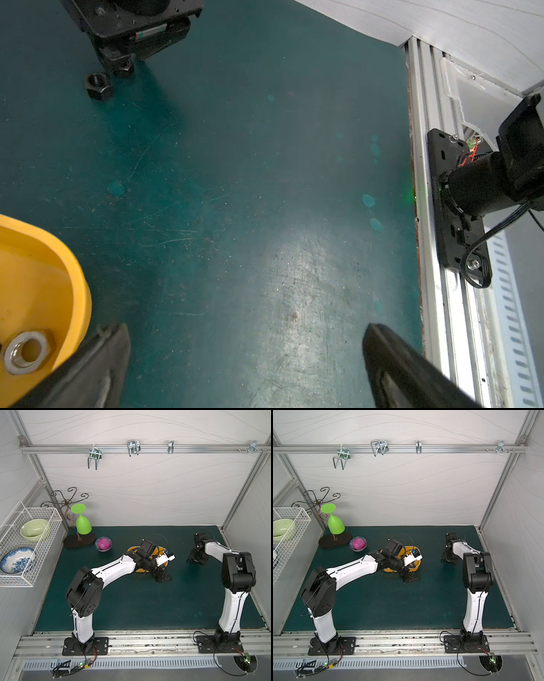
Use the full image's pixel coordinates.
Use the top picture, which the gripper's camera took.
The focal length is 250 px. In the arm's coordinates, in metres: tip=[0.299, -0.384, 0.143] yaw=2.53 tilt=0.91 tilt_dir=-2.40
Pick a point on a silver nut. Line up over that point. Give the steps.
Silver nut: at (29, 352)
Where the gripper would land: (205, 325)
Gap right in the picture ≈ -0.120 m
Gap up in the picture ≈ -0.014 m
Picture right, in the arm's axes = (cos(yaw), sin(yaw)) = (cos(2.53), sin(2.53)) = (-0.819, 0.574)
Picture up, in the arm's axes = (-sin(yaw), cos(yaw)) = (-0.574, -0.819)
Move = gap right · picture right + gap up · picture up = -0.120 · (-0.819, 0.574) + (-0.014) · (-0.574, -0.819) = (0.106, -0.057) m
Goal = tip + move = (0.299, -0.384) + (0.106, -0.057) = (0.405, -0.441) m
Length of the move = √(0.106² + (-0.057)²) = 0.120 m
Lined up already (within 0.02 m)? 0.120 ≥ 0.02, so no
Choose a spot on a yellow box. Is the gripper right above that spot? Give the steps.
Yellow box: at (7, 228)
Where the gripper would land: (205, 325)
Gap right in the picture ≈ -0.123 m
Gap up in the picture ≈ 0.050 m
Picture right, in the arm's axes = (cos(yaw), sin(yaw)) = (cos(2.53), sin(2.53)) = (-0.819, 0.574)
Picture up, in the arm's axes = (-sin(yaw), cos(yaw)) = (-0.574, -0.819)
Move = gap right · picture right + gap up · picture up = -0.123 · (-0.819, 0.574) + 0.050 · (-0.574, -0.819) = (0.072, -0.112) m
Goal = tip + move = (0.299, -0.384) + (0.072, -0.112) = (0.371, -0.496) m
Length of the move = √(0.072² + (-0.112)²) = 0.133 m
Lined up (within 0.02 m)? 0.133 ≥ 0.02, so no
